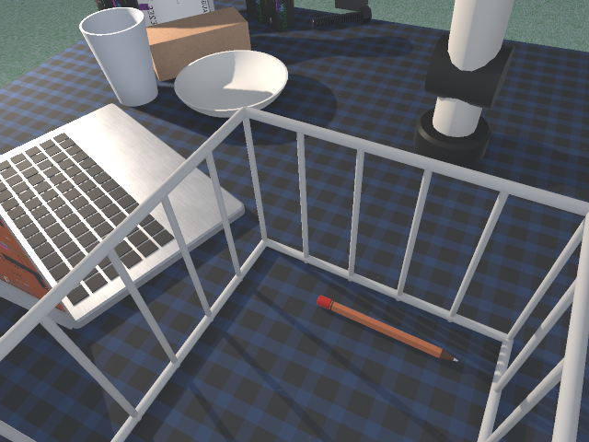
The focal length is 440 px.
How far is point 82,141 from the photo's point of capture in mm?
569

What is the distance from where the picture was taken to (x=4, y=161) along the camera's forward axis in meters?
0.547

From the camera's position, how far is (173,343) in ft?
1.263

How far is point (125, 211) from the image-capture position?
480mm

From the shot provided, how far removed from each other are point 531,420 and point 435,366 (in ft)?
0.248

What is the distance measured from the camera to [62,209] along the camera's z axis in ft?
1.593

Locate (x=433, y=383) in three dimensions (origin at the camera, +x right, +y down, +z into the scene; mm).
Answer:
(112, 130, 351)

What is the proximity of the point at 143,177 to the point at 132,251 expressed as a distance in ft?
0.372

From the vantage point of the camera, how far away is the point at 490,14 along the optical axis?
0.383 meters

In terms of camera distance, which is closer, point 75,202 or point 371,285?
point 371,285

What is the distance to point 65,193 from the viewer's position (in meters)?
0.502

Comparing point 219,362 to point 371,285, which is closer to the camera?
point 219,362

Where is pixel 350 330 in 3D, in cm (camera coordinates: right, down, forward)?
(4.9, 9.6, 38.6)

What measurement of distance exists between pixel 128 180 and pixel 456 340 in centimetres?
39.0

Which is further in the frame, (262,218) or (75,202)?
(75,202)

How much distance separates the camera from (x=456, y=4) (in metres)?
0.400

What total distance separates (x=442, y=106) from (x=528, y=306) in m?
0.251
